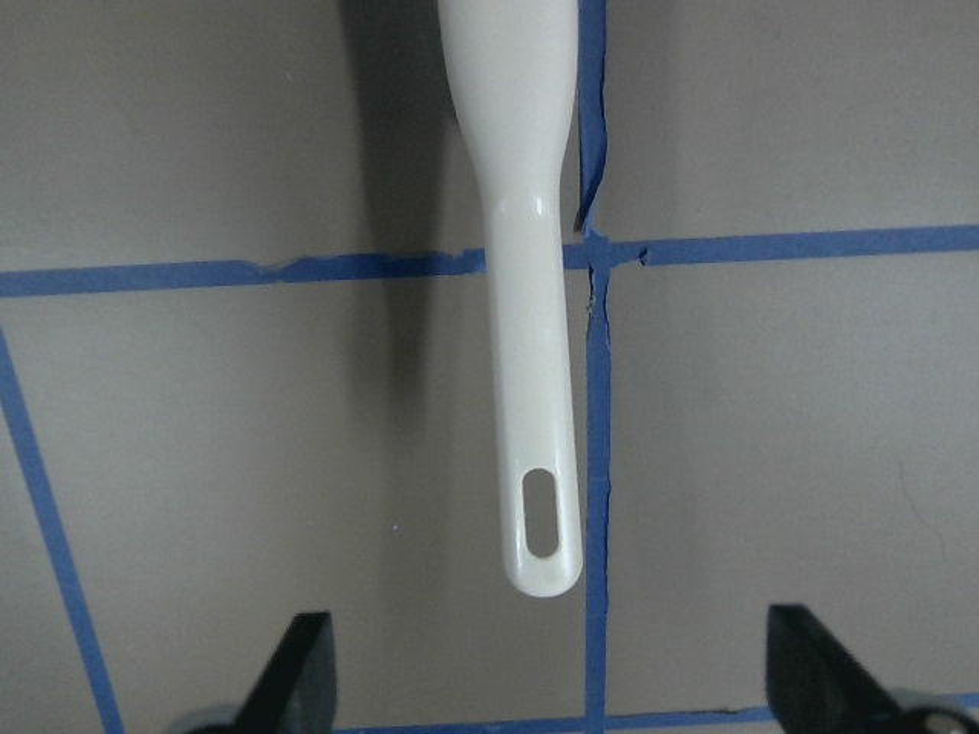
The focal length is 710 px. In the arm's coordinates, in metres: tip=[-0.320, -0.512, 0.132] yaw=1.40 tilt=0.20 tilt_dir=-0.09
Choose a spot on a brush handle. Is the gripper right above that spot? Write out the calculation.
Brush handle: pixel (511, 49)
Spot straight below the gripper: (531, 514)
Gap right in the image ≈ -0.003 m
Gap up in the image ≈ 0.128 m
Image right, in the arm's axes = (cos(yaw), sin(yaw)) = (cos(1.40), sin(1.40)) = (0.170, 0.985)
Image up, in the arm's axes = (-sin(yaw), cos(yaw)) = (-0.985, 0.170)
Move = gap right × image right + gap up × image up = -0.003 × (0.170, 0.985) + 0.128 × (-0.985, 0.170) = (-0.127, 0.019) m
Goal = tip + move = (-0.320, -0.512) + (-0.127, 0.019) = (-0.447, -0.493) m
Distance to move = √((-0.127)² + 0.019²) = 0.128 m
Lined up (within 0.02 m)? 0.128 ≥ 0.02, so no
